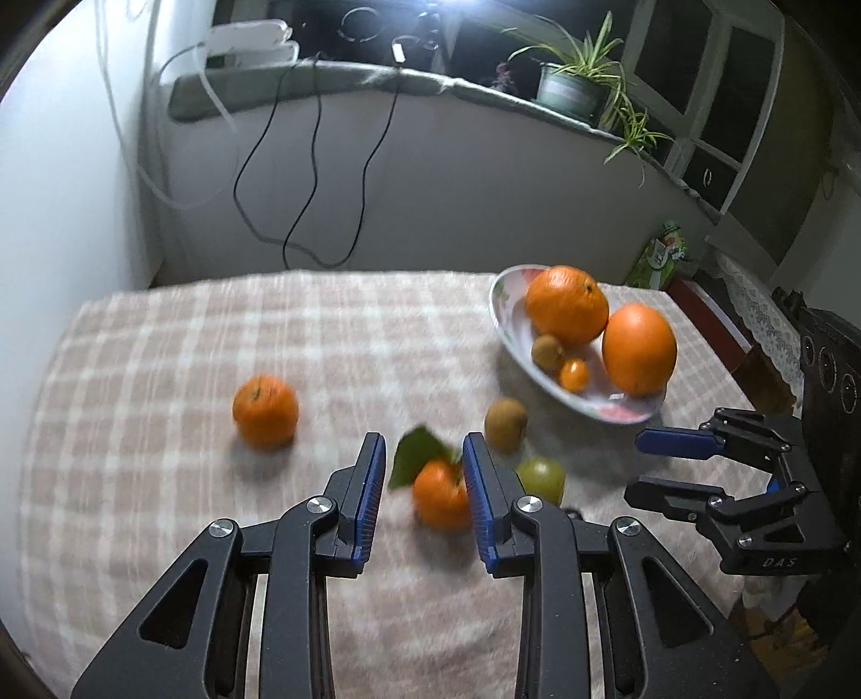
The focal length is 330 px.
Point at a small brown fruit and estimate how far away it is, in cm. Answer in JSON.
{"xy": [547, 354], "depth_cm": 23.6}
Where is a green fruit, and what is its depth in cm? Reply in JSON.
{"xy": [542, 476], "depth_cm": 16.3}
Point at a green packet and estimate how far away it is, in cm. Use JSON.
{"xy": [659, 258], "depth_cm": 75.6}
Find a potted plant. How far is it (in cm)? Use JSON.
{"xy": [573, 89], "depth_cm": 46.0}
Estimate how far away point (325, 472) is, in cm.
17.0
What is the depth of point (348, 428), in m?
0.191
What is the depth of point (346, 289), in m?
0.277
